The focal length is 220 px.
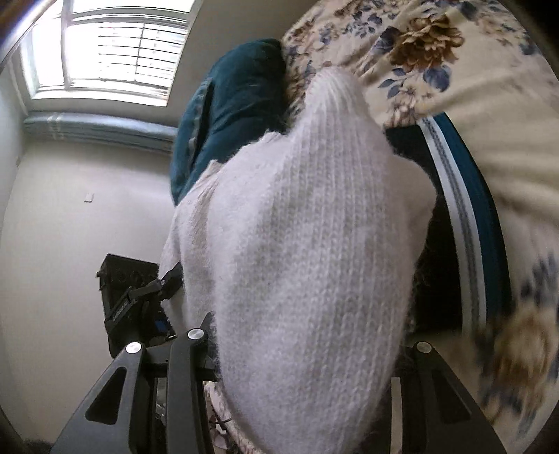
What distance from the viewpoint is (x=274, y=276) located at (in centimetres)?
6.4

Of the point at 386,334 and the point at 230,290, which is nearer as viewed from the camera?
the point at 386,334

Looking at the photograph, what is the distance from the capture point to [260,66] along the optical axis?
0.442m

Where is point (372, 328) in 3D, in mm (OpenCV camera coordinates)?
(24, 24, 51)

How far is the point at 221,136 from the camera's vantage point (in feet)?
1.251

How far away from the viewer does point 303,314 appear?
0.057 m

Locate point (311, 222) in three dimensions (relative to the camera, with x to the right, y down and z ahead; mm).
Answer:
(8, -4, 61)

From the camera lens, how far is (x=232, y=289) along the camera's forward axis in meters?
0.071

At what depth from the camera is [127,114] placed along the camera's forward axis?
138.4 centimetres

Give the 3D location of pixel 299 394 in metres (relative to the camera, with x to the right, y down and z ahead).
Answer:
(0.005, 0.046, 0.052)

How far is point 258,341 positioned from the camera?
0.207 ft

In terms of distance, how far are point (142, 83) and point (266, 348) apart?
2169mm

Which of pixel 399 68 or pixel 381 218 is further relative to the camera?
pixel 399 68

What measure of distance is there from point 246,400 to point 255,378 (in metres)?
0.014

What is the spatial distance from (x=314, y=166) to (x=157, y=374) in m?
0.097

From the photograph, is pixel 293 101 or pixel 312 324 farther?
pixel 293 101

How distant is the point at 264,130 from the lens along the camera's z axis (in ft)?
1.317

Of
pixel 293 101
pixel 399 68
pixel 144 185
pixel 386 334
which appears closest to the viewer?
pixel 386 334

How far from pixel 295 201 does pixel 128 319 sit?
0.584ft

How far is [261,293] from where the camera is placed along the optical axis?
0.066 metres

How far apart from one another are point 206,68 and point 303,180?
4.920 feet

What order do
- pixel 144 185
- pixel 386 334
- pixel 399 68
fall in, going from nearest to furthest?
1. pixel 386 334
2. pixel 399 68
3. pixel 144 185

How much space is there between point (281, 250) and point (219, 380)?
0.057 metres
